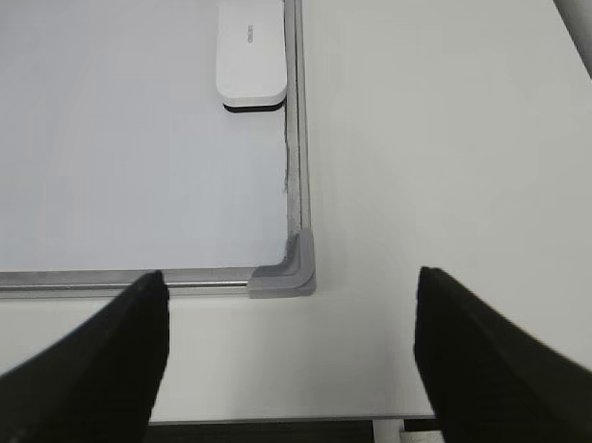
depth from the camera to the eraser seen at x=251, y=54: 0.429 meters.
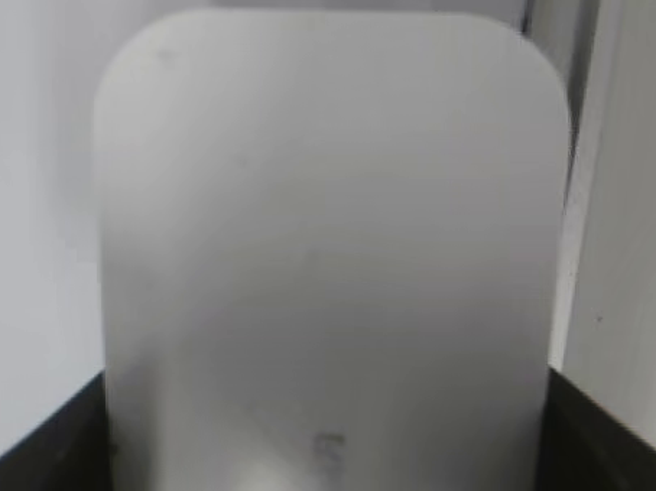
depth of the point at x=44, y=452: 0.087 meters.
